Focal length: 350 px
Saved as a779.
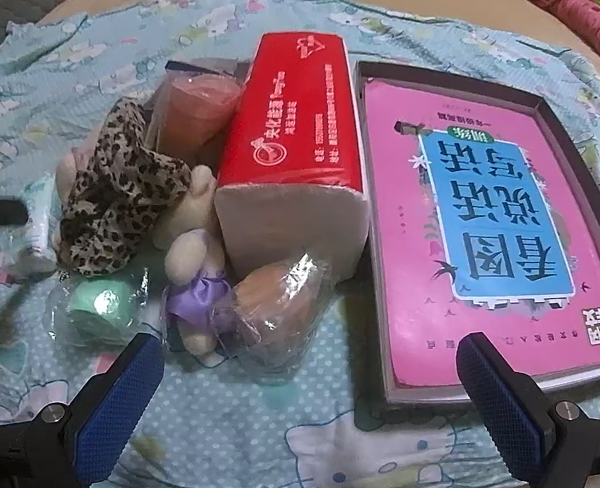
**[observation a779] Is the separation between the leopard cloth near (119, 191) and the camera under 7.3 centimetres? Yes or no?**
No

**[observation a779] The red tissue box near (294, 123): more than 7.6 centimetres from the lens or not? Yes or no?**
Yes

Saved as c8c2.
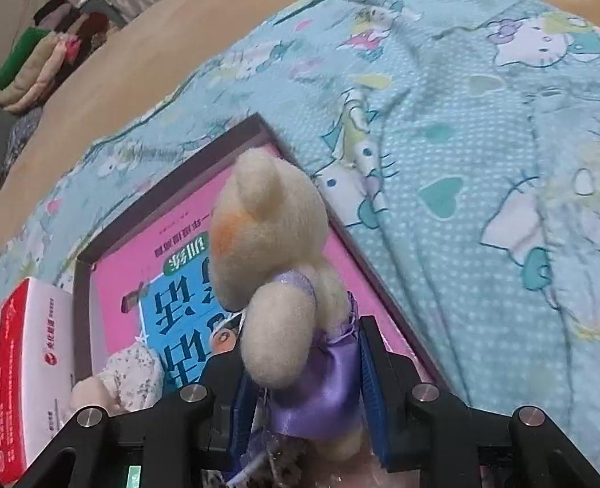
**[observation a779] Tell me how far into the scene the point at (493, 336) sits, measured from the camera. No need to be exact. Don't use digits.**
Twenty centimetres

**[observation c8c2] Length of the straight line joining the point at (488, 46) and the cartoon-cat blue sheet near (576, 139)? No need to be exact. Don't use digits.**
Twelve centimetres

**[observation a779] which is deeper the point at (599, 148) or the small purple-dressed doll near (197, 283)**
The point at (599, 148)

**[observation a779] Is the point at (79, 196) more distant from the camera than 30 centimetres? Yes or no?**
No

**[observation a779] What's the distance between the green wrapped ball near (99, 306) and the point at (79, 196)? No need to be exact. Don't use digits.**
Six centimetres

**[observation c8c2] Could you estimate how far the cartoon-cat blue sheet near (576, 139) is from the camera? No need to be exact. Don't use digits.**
Sixteen centimetres

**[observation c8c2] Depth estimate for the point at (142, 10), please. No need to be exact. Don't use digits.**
Two hundred three centimetres

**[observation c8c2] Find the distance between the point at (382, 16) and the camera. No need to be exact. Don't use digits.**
Thirty-one centimetres

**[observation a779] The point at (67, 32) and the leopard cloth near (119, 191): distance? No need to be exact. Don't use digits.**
Fifty-six centimetres

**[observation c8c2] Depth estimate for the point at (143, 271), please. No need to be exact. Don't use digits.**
Twenty-eight centimetres

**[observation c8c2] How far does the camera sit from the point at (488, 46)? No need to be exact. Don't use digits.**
Twenty-three centimetres

